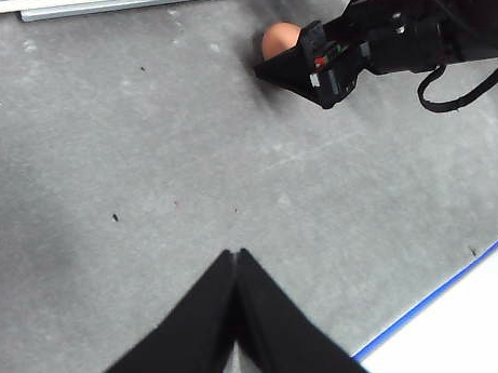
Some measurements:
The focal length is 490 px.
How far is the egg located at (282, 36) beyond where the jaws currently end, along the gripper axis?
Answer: About 32.2 cm.
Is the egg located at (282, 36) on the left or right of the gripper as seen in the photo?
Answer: Right.
